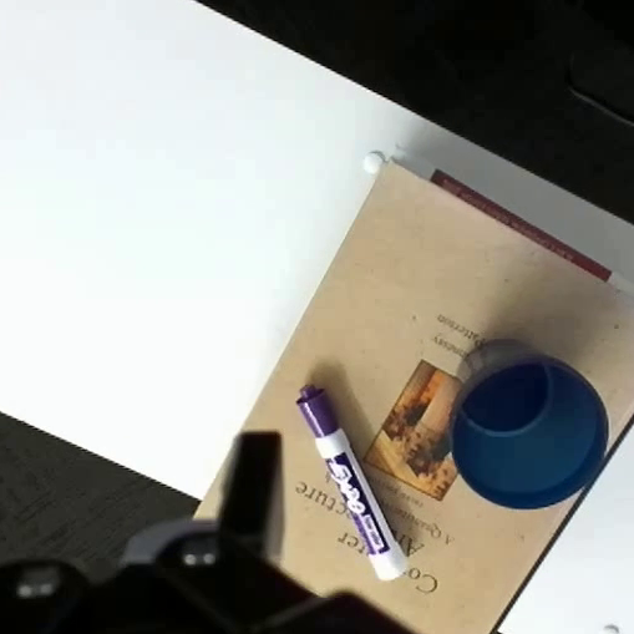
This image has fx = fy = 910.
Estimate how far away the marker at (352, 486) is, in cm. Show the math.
Real size ≈ 12.3 cm
Edge pixels: (305, 386), (396, 577)
Apparent size = √((396 − 305)² + (577 − 386)²) = 212 px
Depth = focal length × real size / apparent size = 910 × 12.3 / 212 = 52.8 cm
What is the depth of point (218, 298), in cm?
60.0
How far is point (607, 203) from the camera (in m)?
1.195
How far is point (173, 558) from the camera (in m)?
0.112
